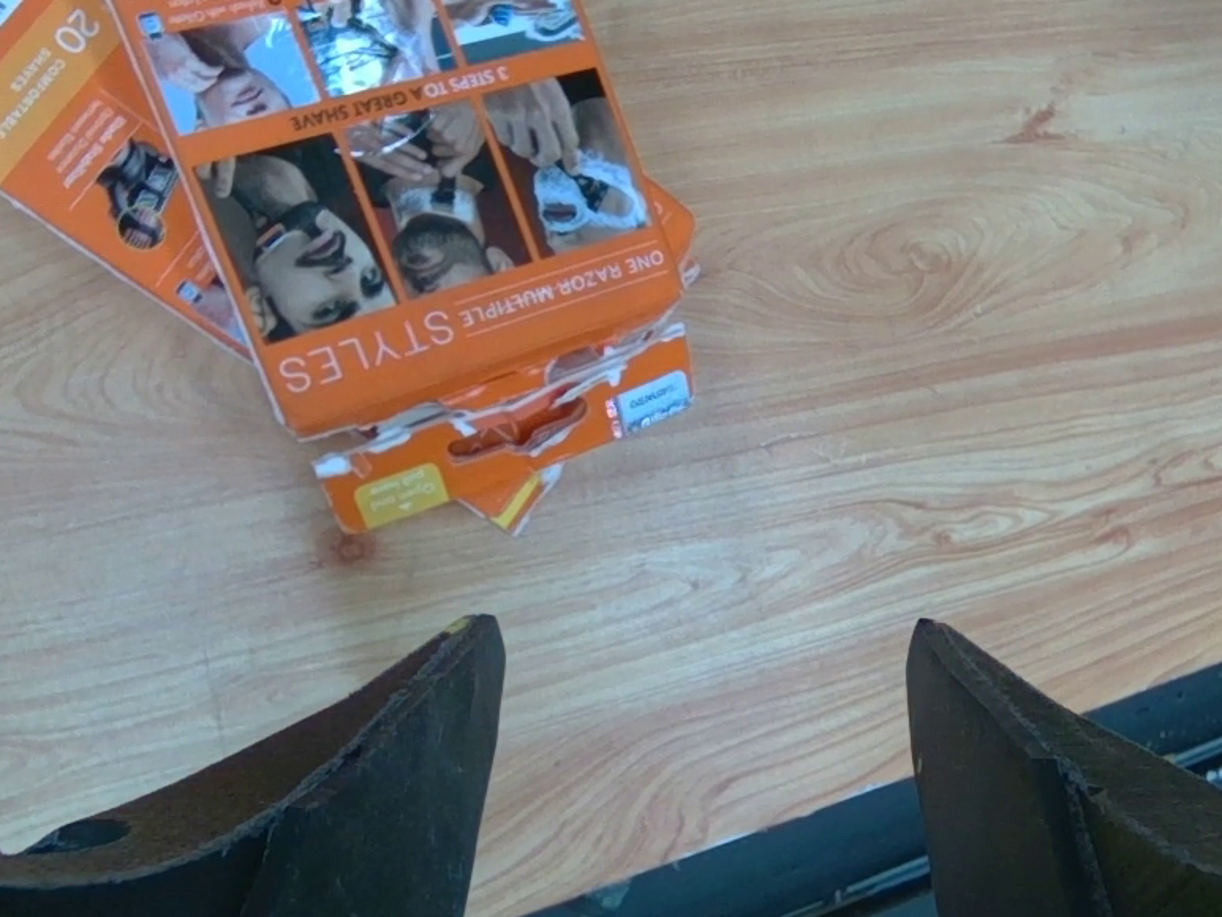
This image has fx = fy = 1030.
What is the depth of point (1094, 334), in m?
0.359
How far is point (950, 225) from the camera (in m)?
0.338
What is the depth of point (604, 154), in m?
0.245
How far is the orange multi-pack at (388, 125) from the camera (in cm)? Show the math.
True size ≈ 9.8 cm
Edges: (192, 201), (594, 47)
Size in the image = √((594 − 192)² + (201 − 47)²) = 430 px
Depth = focal length × true size ÷ size in the image = 1030 × 9.8 ÷ 430 = 23.5 cm
